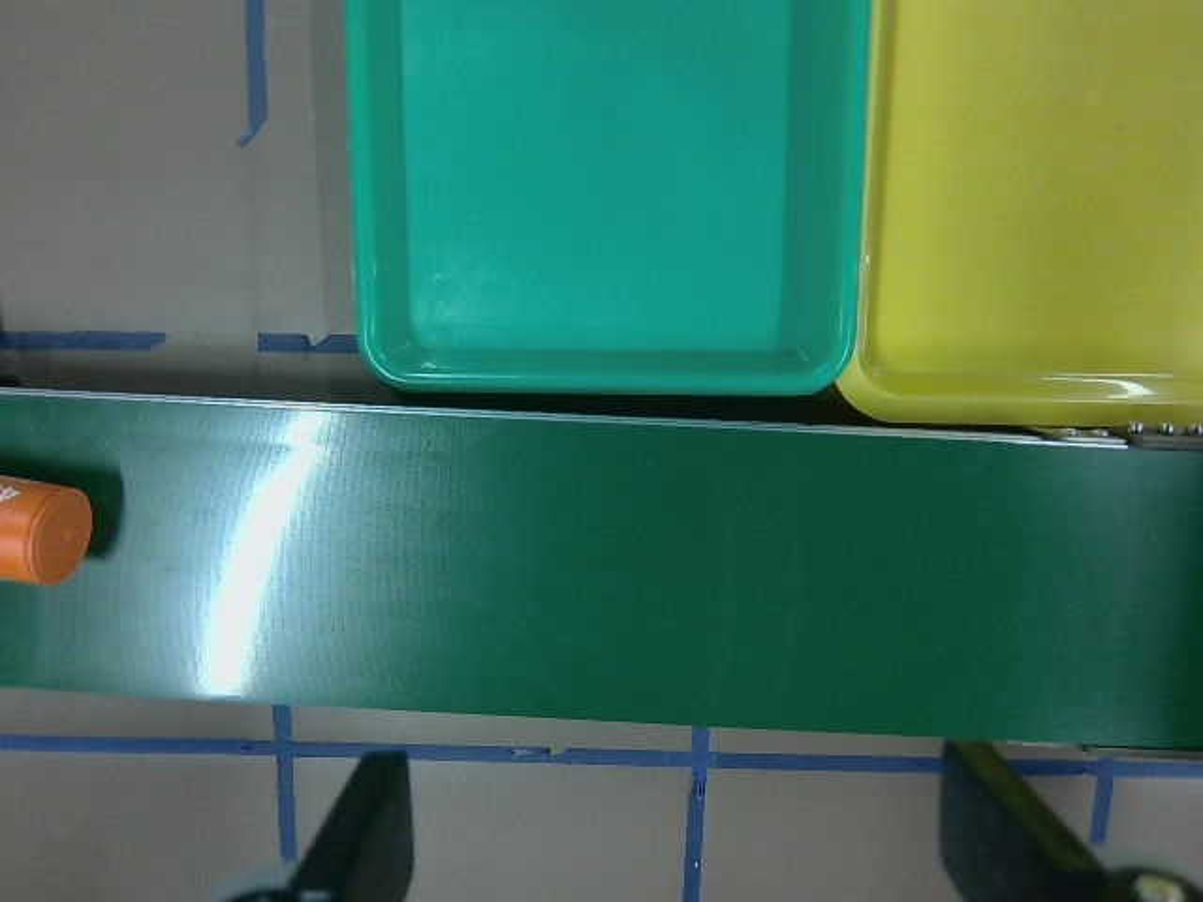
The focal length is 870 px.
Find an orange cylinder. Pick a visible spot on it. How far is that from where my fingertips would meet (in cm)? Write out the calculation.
Where the fingertips would meet: pixel (669, 765), depth ≈ 16.0 cm
Orange cylinder: pixel (44, 517), depth ≈ 39.1 cm
Ahead = object depth − fingertip depth = 39.1 − 16.0 = 23.1 cm
Right of the fingertips ≈ -26.4 cm
Down from the fingertips ≈ -2.8 cm
Total distance = √(ahead² + right² + down²) = √(23.1² + (-26.4)² + (-2.8)²) = 35.2 cm
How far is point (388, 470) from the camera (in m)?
0.413
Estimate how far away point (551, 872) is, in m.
0.526
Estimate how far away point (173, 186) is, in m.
0.459
